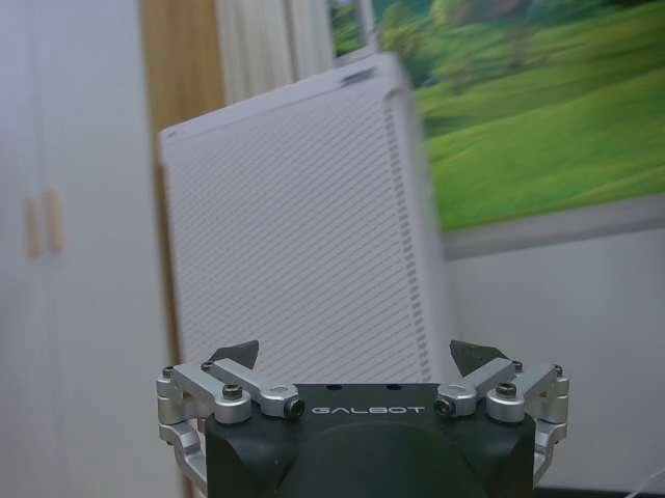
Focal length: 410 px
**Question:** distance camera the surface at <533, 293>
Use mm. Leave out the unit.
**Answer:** 1096

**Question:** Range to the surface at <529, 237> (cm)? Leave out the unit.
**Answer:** 110.3

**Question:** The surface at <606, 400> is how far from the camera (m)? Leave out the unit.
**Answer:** 1.023

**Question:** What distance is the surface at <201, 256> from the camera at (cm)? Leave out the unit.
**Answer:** 87.0

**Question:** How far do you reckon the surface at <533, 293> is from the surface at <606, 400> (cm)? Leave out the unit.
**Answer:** 31.4

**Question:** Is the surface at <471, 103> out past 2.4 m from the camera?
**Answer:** no

